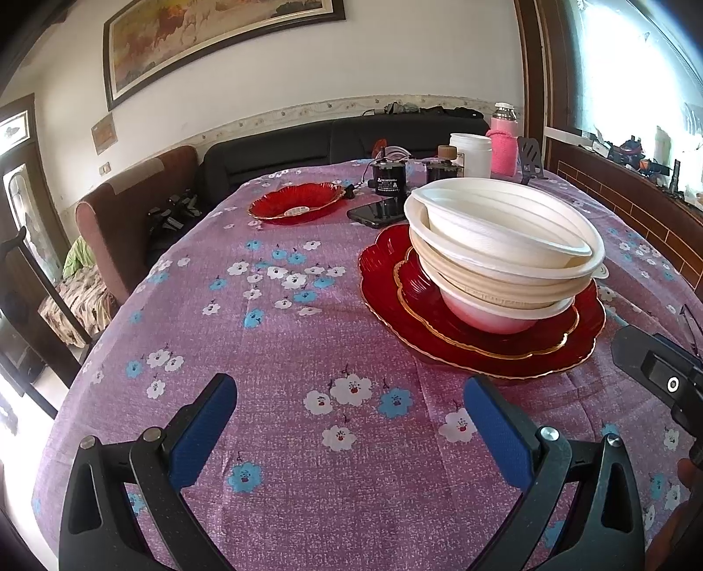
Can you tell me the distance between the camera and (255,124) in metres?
1.430

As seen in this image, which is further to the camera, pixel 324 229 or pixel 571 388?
pixel 324 229

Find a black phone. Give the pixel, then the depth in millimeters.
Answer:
(378, 210), 383 millimeters

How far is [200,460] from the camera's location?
65 mm

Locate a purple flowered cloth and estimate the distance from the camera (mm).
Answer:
(281, 334), 220 mm

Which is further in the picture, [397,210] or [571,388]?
[397,210]

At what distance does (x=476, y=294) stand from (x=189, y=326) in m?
0.255

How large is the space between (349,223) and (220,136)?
5.612ft

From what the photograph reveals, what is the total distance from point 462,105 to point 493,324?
1853 millimetres

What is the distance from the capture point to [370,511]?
10.9cm

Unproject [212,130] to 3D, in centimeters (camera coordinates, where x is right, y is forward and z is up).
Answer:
(-94.4, 141.6, 113.6)

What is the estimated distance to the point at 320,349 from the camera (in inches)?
7.99

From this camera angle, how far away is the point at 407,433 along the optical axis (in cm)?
14.5

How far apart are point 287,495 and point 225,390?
0.081 m

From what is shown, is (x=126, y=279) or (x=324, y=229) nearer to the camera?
(x=324, y=229)

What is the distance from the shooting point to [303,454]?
139mm

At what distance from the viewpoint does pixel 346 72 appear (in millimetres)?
1246

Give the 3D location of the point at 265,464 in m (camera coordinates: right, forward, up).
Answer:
(-0.052, 0.134, -0.101)

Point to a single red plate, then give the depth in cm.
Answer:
(297,202), 46.3 cm

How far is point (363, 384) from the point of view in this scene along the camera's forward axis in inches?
6.89
